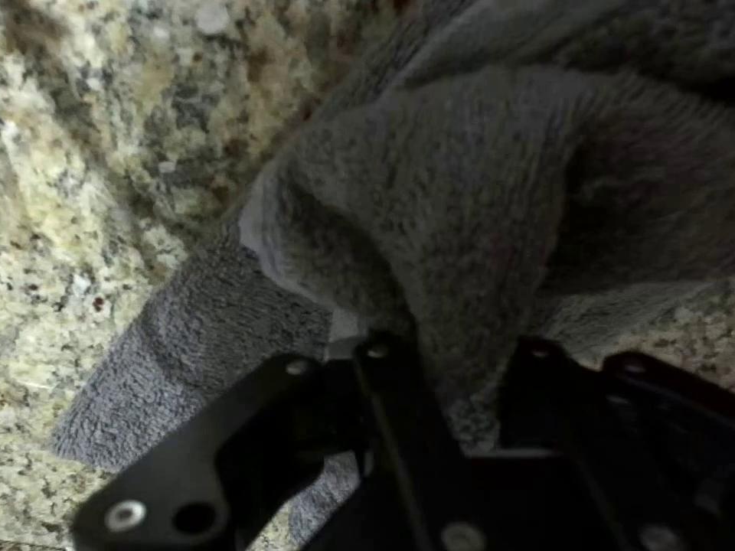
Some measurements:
Question: Is the surface at (559, 422) or the surface at (515, 127) the nearer one?
Answer: the surface at (559, 422)

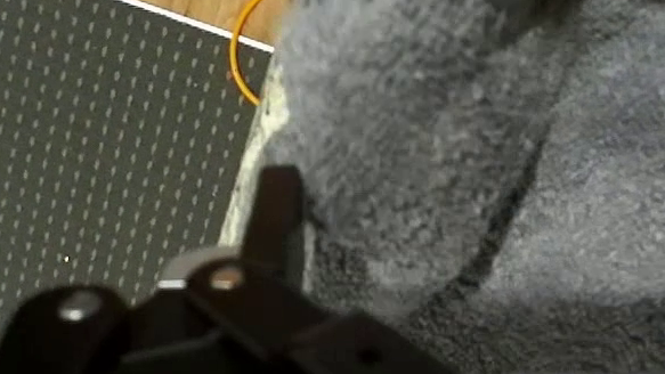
Question: Is the surface at (25, 130) or the surface at (573, 107) the nearer one?
Answer: the surface at (573, 107)

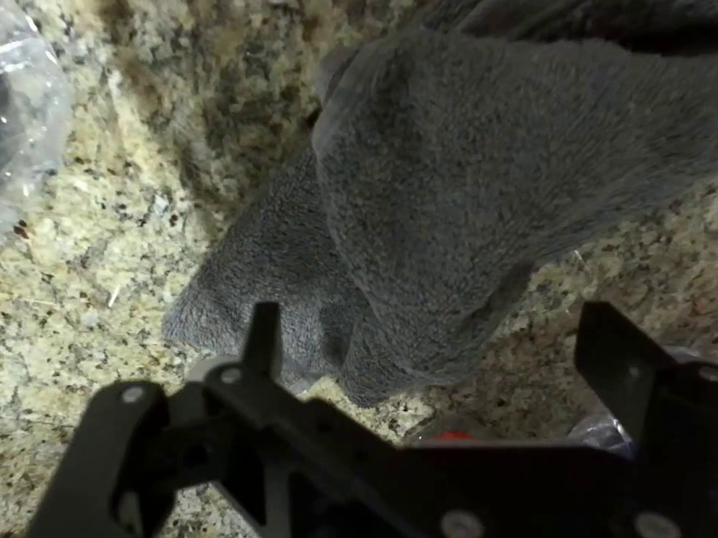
Question: Is the surface at (82, 151) or the surface at (354, 228) the nearer one?
Answer: the surface at (354, 228)

